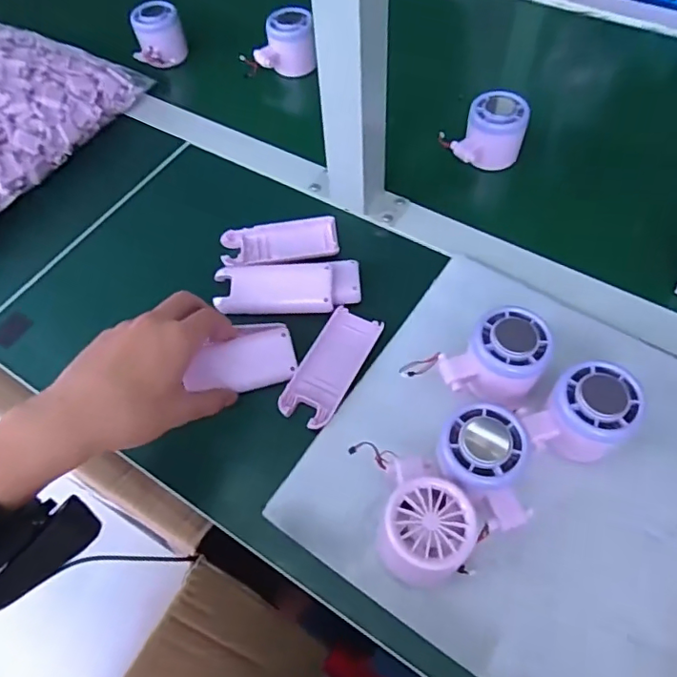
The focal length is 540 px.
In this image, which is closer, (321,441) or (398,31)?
(321,441)

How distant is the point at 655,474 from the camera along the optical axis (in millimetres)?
379

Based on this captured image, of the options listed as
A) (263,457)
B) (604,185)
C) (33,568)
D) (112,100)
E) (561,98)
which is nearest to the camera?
(33,568)

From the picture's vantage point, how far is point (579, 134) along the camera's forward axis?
845mm

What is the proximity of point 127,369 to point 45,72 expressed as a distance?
425 millimetres

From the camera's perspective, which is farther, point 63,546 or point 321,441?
point 321,441

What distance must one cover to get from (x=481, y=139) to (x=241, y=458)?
373 millimetres

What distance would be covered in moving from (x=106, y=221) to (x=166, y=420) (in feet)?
0.910

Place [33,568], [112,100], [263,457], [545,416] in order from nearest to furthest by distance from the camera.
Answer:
[33,568] < [545,416] < [263,457] < [112,100]

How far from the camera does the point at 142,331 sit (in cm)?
34.2

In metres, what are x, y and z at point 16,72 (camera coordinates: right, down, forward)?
(-0.334, -0.276, 0.562)

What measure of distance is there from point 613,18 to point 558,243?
36.4cm

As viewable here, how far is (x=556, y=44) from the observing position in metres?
0.760

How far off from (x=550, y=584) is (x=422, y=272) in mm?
257

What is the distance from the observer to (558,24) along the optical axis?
0.737 metres

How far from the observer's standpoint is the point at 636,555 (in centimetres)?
35.4

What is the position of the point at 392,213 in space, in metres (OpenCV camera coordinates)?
(0.052, -0.120, 0.518)

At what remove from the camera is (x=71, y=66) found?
0.584 metres

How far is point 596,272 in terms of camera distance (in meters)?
0.971

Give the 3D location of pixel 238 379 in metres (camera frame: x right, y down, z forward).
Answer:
(-0.078, 0.032, 0.424)

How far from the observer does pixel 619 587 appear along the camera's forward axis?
0.344 metres

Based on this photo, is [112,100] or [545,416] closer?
[545,416]

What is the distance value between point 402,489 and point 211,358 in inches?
7.19
